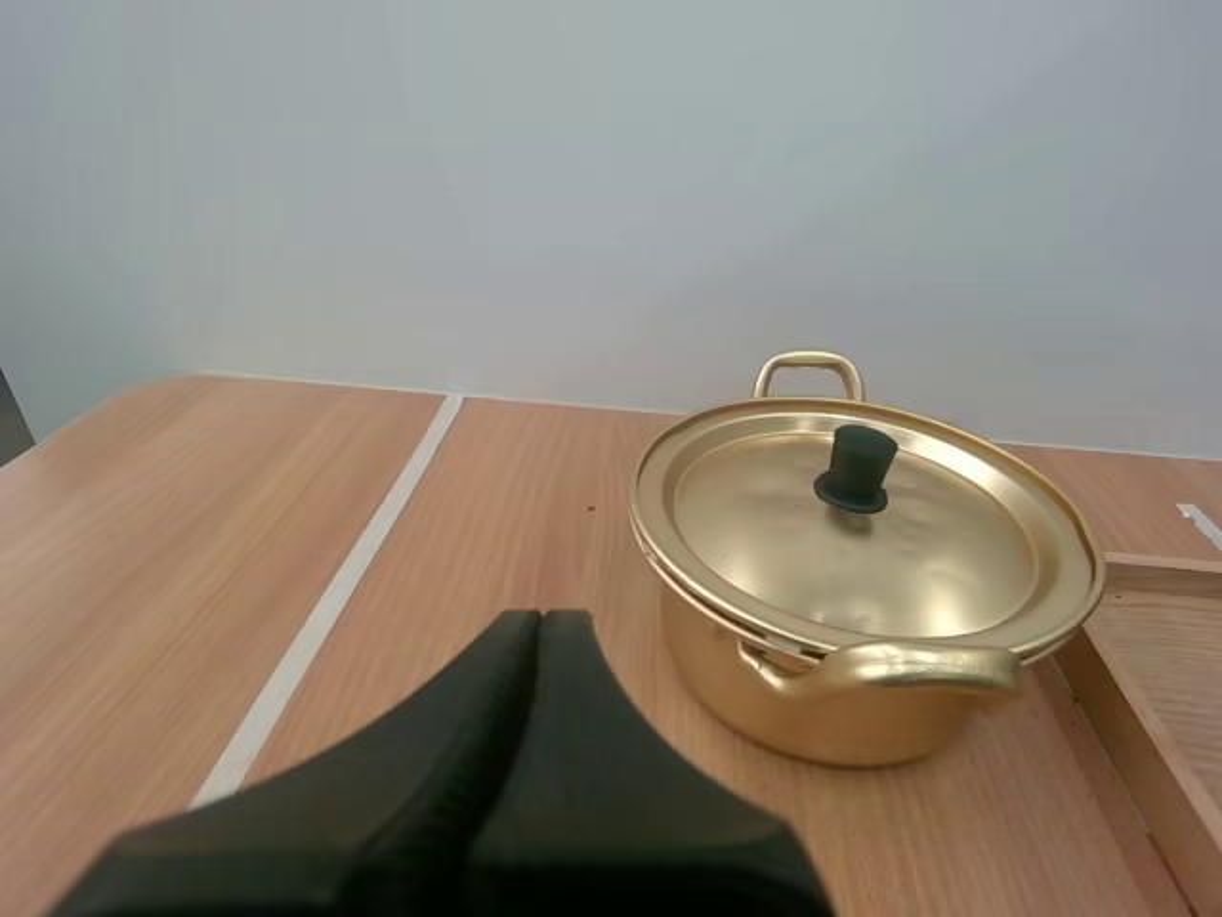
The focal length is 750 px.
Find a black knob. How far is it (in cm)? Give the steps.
Position in the image: (858, 467)
Edges: (846, 511), (864, 426)
Span in the image = sqrt((864 - 846)^2 + (511 - 426)^2) = 87 px
Real span: about 3.2 cm
Distance = focal length * real span / span in the image = 750 * 3.2 / 87 = 27.6 cm
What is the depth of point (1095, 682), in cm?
29.0
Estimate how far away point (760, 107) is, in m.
0.403
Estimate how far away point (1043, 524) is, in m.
0.278
